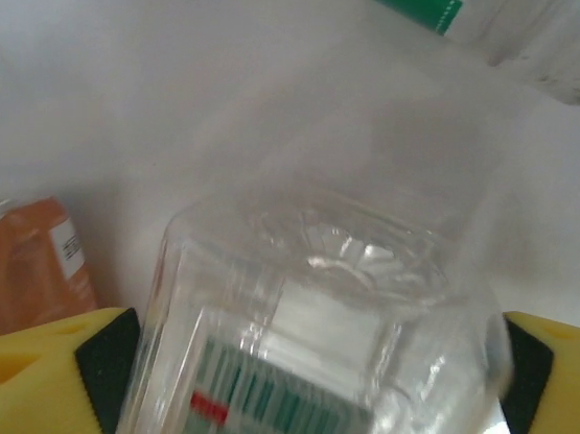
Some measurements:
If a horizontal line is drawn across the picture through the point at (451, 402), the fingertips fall above it.
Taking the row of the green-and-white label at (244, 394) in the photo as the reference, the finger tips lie above it.
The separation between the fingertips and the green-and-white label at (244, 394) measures 3.8 centimetres.
